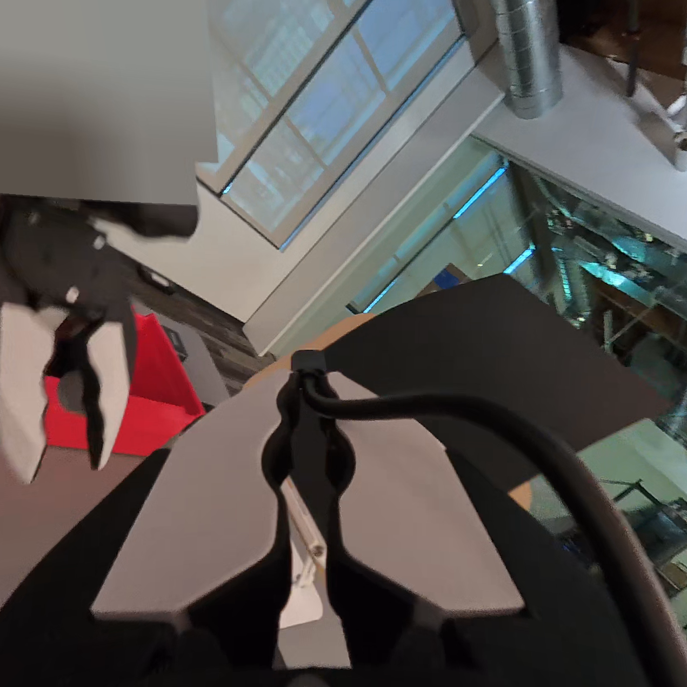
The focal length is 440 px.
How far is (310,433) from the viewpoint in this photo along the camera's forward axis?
52.2cm

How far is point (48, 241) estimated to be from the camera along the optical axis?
241mm

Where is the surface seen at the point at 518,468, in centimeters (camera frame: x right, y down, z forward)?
(18.2, 13.5, 45.3)

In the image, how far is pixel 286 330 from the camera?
3756mm

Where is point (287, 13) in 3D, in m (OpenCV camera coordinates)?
(-0.350, -1.928, 2.883)

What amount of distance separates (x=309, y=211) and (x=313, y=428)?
345.2cm

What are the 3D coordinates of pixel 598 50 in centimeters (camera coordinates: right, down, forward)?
(168.3, -190.0, 333.5)

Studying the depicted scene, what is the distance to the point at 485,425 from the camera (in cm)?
6.1

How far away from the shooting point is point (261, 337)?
3846 mm

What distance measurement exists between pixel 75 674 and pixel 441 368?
1.749 feet

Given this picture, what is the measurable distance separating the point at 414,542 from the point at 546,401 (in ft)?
1.647

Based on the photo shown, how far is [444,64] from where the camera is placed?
11.658 feet

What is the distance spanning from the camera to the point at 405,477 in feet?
0.283

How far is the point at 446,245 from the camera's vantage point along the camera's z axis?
196.21 inches

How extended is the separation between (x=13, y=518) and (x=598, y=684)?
46.1 cm

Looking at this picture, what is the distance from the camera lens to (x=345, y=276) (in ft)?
13.112
